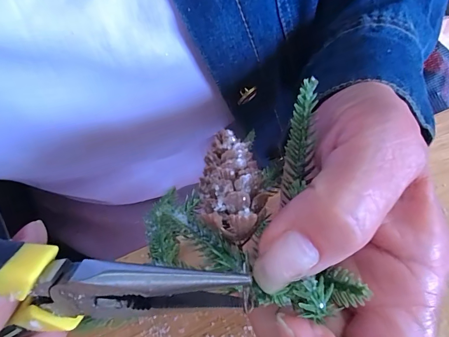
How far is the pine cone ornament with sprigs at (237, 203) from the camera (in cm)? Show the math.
Endpoints: (312, 77), (312, 320)
Physical span ≈ 7.9 cm
Span in the image = 320 - 77 = 243 px
Focal length ≈ 330 px
Depth = focal length * physical span / span in the image = 330 * 7.9 / 243 = 10.7 cm
